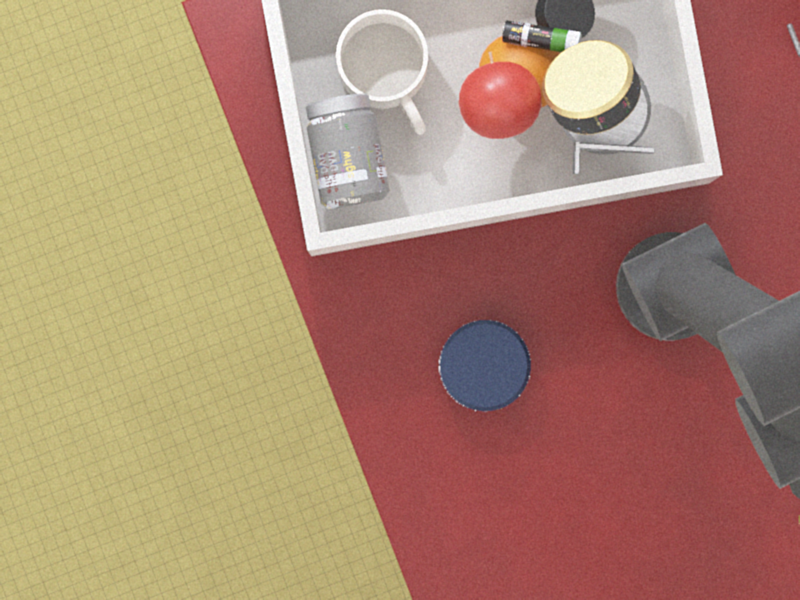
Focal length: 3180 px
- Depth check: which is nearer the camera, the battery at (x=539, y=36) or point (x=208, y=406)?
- the battery at (x=539, y=36)
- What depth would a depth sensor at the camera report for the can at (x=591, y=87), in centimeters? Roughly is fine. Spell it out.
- two hundred eighty-four centimetres
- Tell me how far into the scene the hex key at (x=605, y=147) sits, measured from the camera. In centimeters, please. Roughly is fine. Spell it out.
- two hundred ninety-one centimetres
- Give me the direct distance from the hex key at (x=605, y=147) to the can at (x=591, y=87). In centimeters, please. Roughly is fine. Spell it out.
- eight centimetres
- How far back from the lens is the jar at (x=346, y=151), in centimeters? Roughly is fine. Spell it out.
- two hundred eighty-six centimetres
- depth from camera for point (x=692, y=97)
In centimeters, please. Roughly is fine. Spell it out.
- two hundred eighty-seven centimetres
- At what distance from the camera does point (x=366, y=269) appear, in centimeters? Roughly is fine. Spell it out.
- two hundred ninety-eight centimetres
